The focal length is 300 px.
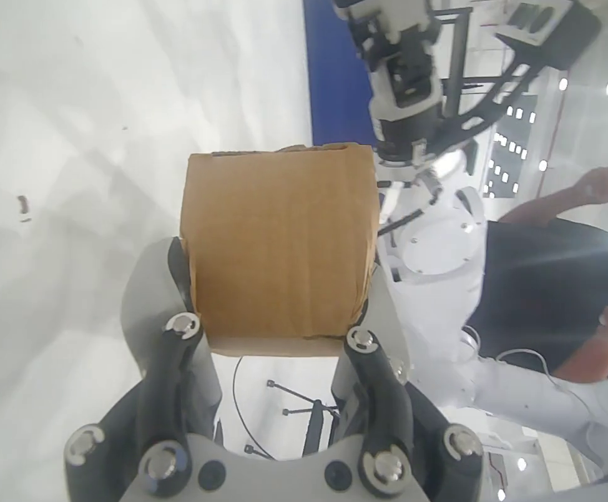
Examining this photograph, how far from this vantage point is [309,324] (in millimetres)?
109

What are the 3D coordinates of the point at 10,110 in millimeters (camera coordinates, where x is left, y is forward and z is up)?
(124, 114, 60)

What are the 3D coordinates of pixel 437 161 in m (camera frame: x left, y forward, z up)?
(-0.108, 0.253, 0.072)

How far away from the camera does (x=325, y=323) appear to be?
0.11 m

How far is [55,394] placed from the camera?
134 millimetres

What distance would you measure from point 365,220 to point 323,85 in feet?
1.79

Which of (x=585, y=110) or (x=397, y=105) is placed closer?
(x=397, y=105)

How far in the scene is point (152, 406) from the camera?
66 mm

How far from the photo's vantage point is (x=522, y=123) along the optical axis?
19.292 ft

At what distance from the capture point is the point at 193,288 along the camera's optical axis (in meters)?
0.10

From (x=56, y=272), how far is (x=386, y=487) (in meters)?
0.16

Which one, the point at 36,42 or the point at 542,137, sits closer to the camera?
the point at 36,42

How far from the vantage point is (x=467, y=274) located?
0.33 meters

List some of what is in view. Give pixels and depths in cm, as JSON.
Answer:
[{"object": "carton", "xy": [277, 252], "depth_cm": 11.3}]

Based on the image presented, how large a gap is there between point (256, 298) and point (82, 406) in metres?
0.13

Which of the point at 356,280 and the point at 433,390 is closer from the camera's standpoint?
the point at 356,280

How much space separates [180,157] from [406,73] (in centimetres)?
16.7

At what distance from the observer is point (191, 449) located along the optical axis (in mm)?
59
